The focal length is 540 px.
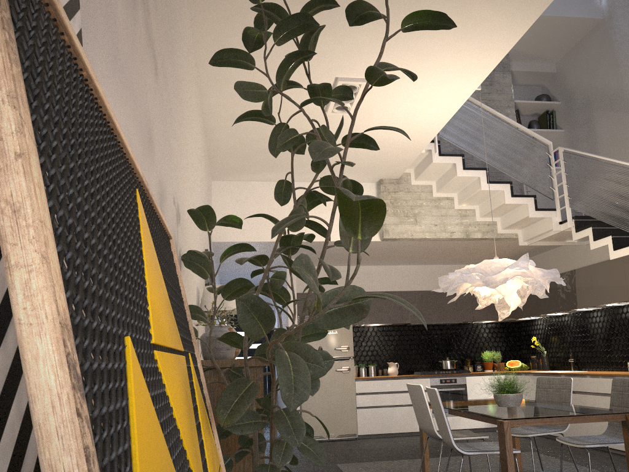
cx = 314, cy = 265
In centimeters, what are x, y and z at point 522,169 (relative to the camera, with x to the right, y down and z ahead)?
(254, -118, 665)

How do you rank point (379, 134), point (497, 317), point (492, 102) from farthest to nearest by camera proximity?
1. point (497, 317)
2. point (492, 102)
3. point (379, 134)

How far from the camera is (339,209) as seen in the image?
1417 mm

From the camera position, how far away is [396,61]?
176 inches

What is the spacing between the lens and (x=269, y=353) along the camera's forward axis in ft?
5.61

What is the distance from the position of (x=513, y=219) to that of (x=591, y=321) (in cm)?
186

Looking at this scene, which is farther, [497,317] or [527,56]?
[497,317]

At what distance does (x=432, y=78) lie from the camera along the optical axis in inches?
187

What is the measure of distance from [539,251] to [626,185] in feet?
10.4

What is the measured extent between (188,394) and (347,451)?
6.19m

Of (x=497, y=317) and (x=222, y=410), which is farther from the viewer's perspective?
(x=497, y=317)

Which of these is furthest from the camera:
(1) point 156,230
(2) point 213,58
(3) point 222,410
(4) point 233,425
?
(2) point 213,58

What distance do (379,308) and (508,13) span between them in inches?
216

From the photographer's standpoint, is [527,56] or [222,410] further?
[527,56]

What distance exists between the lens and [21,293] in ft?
1.22

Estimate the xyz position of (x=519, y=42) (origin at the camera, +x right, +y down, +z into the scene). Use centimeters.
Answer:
(289, -315, 766)

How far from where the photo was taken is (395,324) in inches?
358

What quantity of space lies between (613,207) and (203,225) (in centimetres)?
464

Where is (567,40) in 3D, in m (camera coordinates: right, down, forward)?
(3.57, -3.17, 7.67)

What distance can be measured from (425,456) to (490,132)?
3.91m

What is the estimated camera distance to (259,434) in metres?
2.33

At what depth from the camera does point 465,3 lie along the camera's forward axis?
3.76 meters

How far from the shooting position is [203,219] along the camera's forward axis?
2841mm
